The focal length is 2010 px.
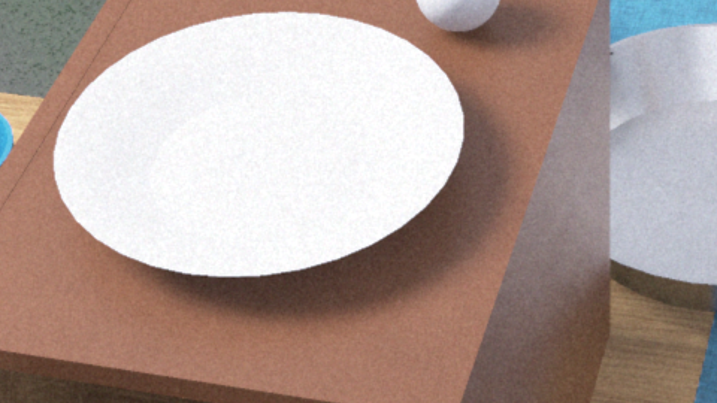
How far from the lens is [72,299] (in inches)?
32.40

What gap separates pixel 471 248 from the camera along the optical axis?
0.825 m

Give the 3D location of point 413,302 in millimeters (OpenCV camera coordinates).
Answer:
(22, 40, 805)

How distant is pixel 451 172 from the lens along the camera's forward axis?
33.95 inches

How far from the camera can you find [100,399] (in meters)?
0.942

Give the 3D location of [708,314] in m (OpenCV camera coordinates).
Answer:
(0.200, 0.064, 1.138)

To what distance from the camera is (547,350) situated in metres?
0.936

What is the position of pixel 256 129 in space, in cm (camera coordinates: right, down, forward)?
(-4.5, -3.2, 88.9)

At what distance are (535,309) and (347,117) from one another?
0.393ft

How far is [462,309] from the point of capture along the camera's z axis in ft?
2.622

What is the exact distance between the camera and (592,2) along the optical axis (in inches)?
37.21

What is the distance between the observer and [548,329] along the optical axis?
93.3 centimetres

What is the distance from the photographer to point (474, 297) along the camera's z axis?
80.3 centimetres
